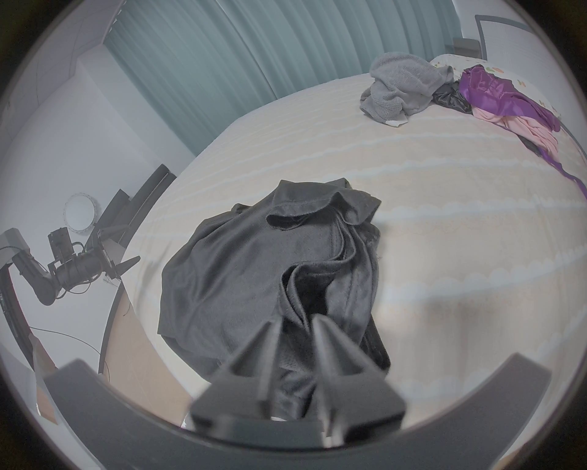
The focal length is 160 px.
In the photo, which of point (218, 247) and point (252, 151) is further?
point (252, 151)

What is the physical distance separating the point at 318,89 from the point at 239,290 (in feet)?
3.336

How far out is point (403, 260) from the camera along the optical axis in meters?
0.119

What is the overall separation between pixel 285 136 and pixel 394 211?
0.346 m

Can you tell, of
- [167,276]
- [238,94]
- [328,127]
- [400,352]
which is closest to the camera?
[400,352]

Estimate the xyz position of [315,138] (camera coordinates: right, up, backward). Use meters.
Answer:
(0.046, 0.200, -0.298)

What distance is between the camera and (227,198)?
31.0cm

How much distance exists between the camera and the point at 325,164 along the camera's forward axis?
0.767ft

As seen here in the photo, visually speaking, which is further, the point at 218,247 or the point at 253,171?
the point at 253,171

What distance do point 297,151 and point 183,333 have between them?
356 mm

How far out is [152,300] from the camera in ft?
0.791

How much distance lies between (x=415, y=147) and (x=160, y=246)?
1.954 feet

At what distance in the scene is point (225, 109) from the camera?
1.356 m

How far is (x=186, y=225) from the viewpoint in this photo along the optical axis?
339mm

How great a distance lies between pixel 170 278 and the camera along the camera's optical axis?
213 millimetres

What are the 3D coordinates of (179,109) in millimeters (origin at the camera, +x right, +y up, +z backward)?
(-1406, 1561, -1366)

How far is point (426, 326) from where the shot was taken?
85mm

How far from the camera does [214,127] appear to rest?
1588mm

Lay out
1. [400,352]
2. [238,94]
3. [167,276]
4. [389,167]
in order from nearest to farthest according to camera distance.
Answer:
[400,352], [389,167], [167,276], [238,94]

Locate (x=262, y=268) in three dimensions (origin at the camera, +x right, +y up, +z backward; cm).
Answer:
(-3.4, -3.7, -17.1)

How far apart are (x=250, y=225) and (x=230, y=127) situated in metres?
1.226

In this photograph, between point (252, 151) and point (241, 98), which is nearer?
point (252, 151)

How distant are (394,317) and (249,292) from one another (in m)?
0.140
